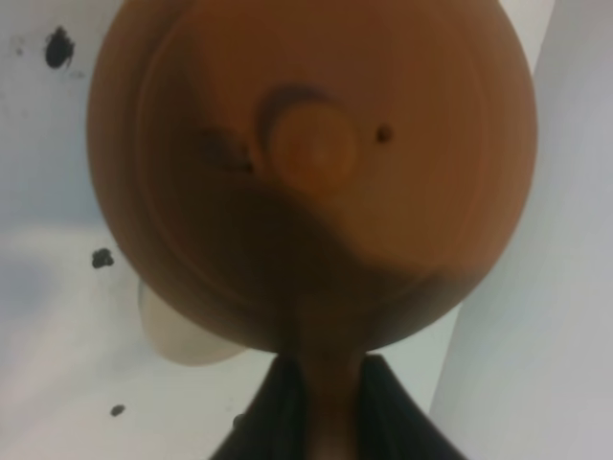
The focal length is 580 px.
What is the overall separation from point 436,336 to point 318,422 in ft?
1.47

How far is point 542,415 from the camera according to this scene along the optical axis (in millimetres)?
545

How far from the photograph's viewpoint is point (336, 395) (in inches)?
4.07

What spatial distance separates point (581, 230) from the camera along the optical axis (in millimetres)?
484

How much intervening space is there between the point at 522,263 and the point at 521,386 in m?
0.12

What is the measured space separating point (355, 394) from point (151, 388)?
199 millimetres

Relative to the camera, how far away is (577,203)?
0.48m

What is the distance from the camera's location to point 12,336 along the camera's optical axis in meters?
0.21

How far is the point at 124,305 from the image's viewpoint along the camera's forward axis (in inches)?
9.50

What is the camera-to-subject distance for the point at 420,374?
0.55 metres

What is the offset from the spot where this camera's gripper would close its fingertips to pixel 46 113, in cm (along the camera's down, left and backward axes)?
(-6.6, 8.3, -6.2)

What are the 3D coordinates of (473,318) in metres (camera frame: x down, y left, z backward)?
(0.084, -0.159, -0.565)

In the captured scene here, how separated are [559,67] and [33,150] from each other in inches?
15.83

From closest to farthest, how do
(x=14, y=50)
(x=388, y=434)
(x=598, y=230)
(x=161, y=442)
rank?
(x=388, y=434)
(x=14, y=50)
(x=161, y=442)
(x=598, y=230)

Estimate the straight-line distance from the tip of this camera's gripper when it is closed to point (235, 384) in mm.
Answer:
223

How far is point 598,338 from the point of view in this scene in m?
0.49

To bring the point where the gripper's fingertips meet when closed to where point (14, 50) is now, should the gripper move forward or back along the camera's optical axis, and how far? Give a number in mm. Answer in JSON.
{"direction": "forward", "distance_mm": 47}

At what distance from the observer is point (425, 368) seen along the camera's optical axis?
550 millimetres

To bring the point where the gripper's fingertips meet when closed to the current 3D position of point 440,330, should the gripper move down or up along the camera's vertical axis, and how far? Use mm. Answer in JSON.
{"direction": "down", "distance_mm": 59}

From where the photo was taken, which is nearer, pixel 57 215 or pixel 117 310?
pixel 57 215

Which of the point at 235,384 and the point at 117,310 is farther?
the point at 235,384

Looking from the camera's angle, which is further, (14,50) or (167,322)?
(167,322)

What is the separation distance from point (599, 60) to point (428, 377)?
0.31 metres

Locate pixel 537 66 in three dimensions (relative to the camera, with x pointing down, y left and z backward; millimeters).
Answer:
(-130, -180, -464)

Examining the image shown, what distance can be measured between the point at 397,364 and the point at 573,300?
6.24 inches

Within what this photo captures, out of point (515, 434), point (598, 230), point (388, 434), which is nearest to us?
point (388, 434)

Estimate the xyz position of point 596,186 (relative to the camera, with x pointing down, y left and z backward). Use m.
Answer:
(-0.036, -0.228, -0.468)
